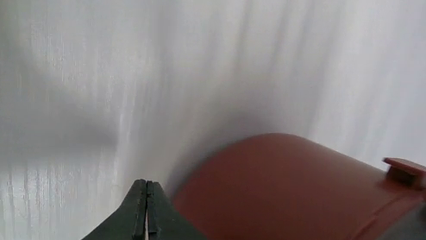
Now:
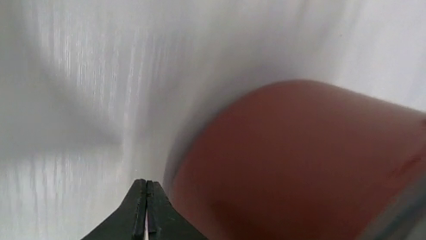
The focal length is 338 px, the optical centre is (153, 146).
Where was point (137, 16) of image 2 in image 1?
[121, 86]
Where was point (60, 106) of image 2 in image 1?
[52, 168]
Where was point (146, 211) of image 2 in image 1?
on the gripper
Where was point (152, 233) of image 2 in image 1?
on the gripper
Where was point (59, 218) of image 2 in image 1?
out of view
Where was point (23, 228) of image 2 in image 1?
out of view
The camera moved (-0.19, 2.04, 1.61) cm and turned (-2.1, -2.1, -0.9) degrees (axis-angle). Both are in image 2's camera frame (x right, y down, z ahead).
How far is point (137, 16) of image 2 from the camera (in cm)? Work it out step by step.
Match in image 1: (121, 86)
Lens distortion: small
Without the rotation = (121, 86) rotated by (2.1, 2.1, 0.9) degrees = (134, 73)
Shift in y = 73 − 16 = 57 px
Pixels from centre = 73 − 146 = -73 px
Depth = (focal length × move down − pixels from centre × move ahead) / shift = (338 × 2.04 − (-73) × 1.61) / 57 = (689.52 − (-117.53)) / 57 = 807.05 / 57 = 14.2 cm
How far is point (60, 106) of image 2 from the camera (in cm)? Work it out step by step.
Match in image 1: (52, 168)
Lens distortion: small
Without the rotation = (52, 168) rotated by (2.1, 2.1, 0.9) degrees = (65, 154)
Shift in y = 154 − 106 = 48 px
Pixels from centre = 154 − 146 = 8 px
Depth = (focal length × move down − pixels from centre × move ahead) / shift = (338 × 2.04 − 8 × 1.61) / 48 = (689.52 − 12.88) / 48 = 676.64 / 48 = 14.1 cm
